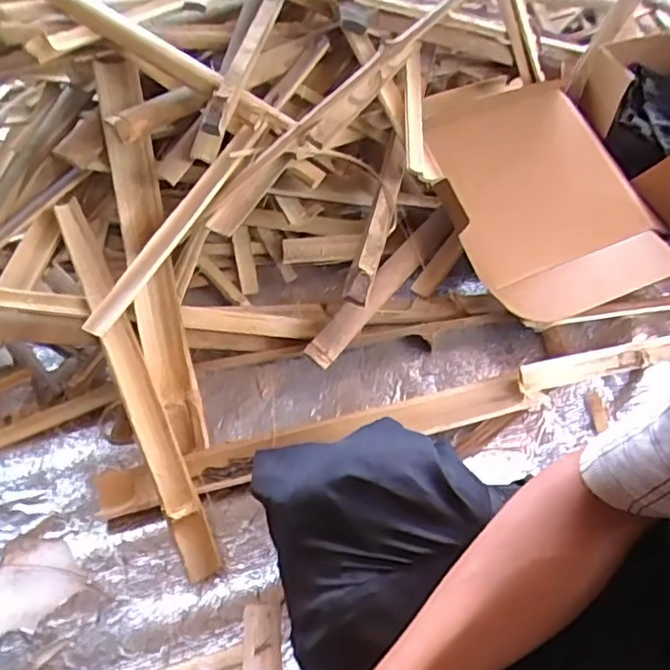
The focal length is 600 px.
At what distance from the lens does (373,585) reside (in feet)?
1.483

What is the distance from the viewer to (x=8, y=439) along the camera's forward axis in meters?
0.750

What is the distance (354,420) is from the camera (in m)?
0.708

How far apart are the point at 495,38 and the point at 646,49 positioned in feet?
0.864

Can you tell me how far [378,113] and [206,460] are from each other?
516 mm

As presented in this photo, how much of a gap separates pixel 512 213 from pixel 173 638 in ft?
2.055

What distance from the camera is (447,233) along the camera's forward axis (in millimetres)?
873

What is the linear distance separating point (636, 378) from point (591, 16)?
2.949 feet

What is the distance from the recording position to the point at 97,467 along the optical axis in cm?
71.5

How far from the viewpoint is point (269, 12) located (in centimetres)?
81.9

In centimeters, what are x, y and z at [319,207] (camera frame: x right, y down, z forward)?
(-2.3, -18.8, 88.9)

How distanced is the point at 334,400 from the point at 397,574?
30.8cm

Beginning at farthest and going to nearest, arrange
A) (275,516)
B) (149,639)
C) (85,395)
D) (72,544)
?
(85,395) > (72,544) > (149,639) > (275,516)

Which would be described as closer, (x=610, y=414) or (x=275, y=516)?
(x=275, y=516)

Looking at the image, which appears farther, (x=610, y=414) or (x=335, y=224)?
(x=335, y=224)

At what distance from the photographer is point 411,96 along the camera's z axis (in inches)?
34.42

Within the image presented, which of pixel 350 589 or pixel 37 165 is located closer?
pixel 350 589

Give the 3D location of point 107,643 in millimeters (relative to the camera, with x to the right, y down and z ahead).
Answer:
(-220, 298, 582)

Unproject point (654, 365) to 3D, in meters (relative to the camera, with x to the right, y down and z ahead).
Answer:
(0.366, 0.035, 0.693)

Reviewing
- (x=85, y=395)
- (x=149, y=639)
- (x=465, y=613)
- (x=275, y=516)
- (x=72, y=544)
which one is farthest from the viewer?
(x=85, y=395)

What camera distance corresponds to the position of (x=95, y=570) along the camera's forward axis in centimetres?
62.8

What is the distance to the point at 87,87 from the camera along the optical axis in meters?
0.827

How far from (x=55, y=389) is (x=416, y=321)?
19.26 inches
